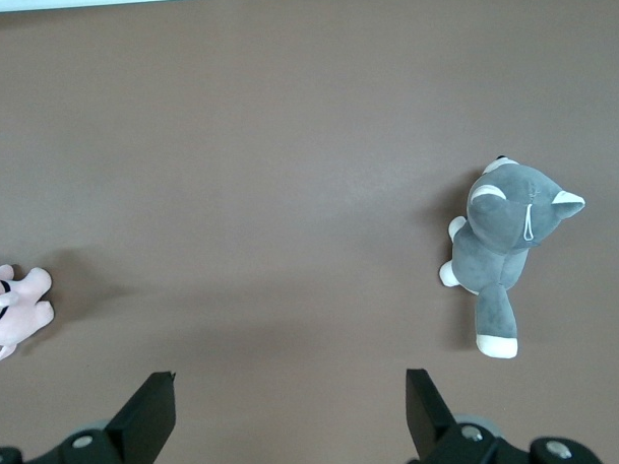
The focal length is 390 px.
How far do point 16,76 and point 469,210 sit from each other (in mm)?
729

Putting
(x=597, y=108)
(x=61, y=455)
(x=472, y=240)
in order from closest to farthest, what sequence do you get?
(x=61, y=455), (x=472, y=240), (x=597, y=108)

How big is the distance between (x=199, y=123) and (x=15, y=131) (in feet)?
0.98

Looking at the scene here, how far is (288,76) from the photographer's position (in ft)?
2.06

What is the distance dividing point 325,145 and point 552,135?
1.194 feet

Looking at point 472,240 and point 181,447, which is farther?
point 181,447

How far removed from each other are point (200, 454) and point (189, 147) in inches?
19.70

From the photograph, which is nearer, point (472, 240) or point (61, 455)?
point (61, 455)

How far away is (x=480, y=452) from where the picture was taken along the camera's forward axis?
95 mm

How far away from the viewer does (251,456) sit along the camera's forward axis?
0.64m

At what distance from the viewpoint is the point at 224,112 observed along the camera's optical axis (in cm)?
63.1

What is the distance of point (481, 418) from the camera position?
0.63 meters

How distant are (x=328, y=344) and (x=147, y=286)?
307 millimetres

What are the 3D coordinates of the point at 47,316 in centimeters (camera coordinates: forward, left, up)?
(62.6, 41.6, -13.4)

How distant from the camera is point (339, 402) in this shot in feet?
2.08

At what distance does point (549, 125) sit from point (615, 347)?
37.6cm

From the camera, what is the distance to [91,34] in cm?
63.5

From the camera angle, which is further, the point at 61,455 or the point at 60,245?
the point at 60,245

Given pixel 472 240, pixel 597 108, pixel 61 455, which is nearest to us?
pixel 61 455

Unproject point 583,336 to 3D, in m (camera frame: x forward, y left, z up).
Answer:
(0.623, -0.445, -0.170)

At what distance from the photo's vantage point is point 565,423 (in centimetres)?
62.5

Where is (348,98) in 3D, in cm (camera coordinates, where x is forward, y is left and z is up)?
(62.6, -6.2, 21.2)

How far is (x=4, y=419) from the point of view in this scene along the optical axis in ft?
2.12
